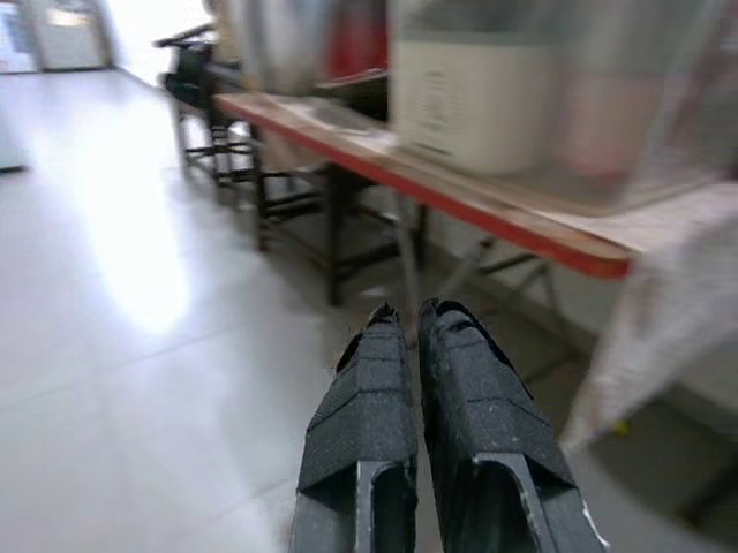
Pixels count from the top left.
### What's the camera depth reading for the point at 641,194 (cm)? Return JSON.
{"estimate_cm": 40.1}

### If you measured from the camera, would the point at 141,510 or the point at 667,203 be closer? Return JSON.
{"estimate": "point at 667,203"}

### Is the point at 477,182 further away from the camera than the point at 275,69? Return JSON.
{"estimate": false}

